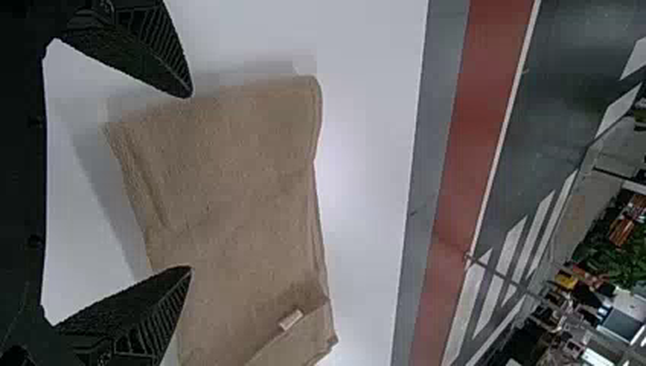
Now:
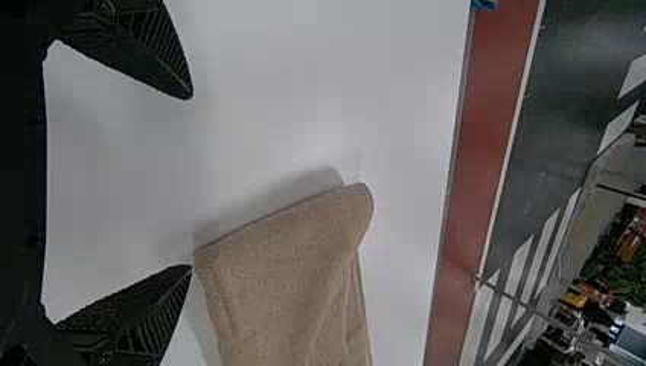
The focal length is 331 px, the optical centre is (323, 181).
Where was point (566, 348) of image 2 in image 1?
[553, 327]
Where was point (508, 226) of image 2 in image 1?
[501, 206]
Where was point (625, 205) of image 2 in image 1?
[621, 189]
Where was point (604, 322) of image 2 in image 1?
[592, 304]
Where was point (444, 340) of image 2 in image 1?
[433, 316]
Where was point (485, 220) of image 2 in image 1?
[478, 198]
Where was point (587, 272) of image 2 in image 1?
[579, 255]
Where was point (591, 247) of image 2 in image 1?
[585, 231]
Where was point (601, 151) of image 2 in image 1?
[599, 134]
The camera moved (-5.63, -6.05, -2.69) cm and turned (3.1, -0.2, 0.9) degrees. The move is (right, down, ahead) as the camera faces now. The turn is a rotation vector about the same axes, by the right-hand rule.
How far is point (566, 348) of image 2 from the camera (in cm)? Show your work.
Same point in image 1: (553, 327)
Lens distortion: small
Corrected for the turn = (553, 327) rotated by (-3.1, 0.2, -0.9) degrees = (563, 346)
Parallax in x = 563 - 566 = -3 px, too small to triangulate
Depth ≈ 647.4 cm
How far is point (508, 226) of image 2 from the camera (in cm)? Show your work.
Same point in image 1: (501, 206)
Lens distortion: small
Corrected for the turn = (501, 206) rotated by (-3.1, 0.2, -0.9) degrees = (504, 221)
Parallax in y = 221 - 226 = -5 px, too small to triangulate
Depth ≈ 350.9 cm
